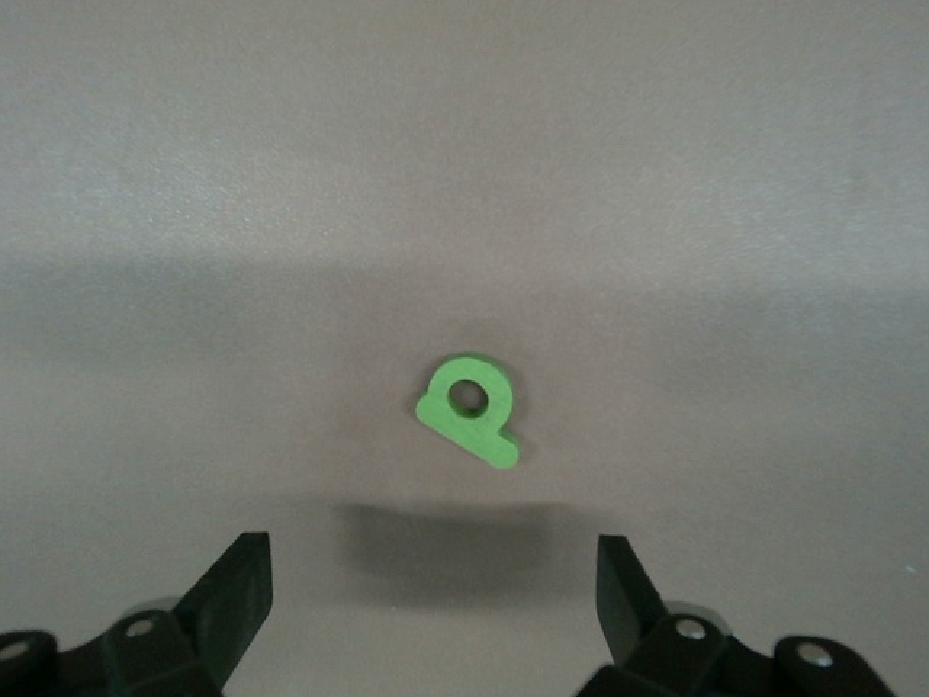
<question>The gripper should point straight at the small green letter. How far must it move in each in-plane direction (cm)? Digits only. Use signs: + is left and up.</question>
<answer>[-1.3, 4.1]</answer>
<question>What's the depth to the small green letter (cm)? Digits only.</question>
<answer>15.6</answer>
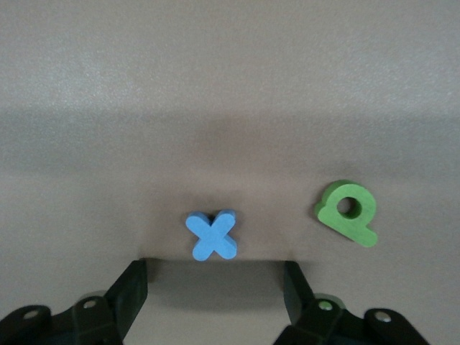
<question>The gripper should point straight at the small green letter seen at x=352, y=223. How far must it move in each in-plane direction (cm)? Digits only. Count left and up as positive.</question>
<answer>[-6.7, 4.2]</answer>
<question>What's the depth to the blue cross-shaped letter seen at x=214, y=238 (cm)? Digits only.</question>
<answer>13.7</answer>
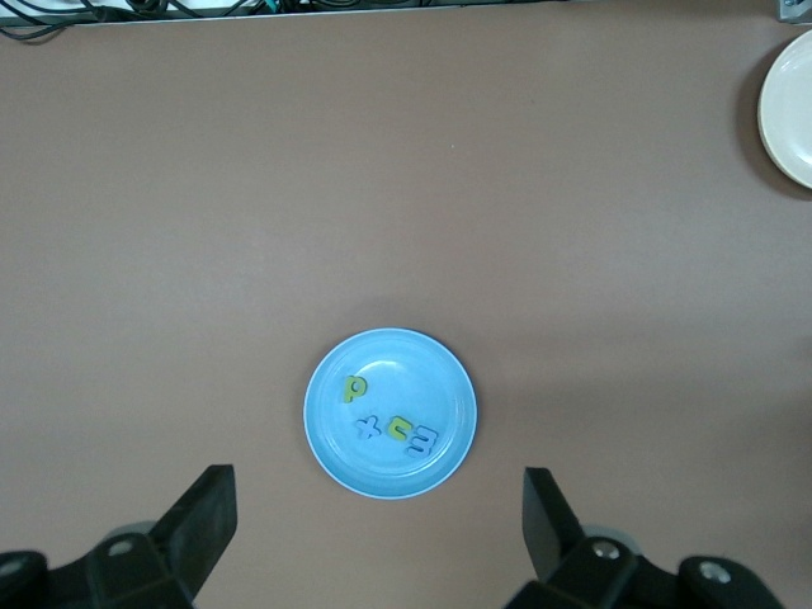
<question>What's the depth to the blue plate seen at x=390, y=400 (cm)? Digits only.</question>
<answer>58.6</answer>
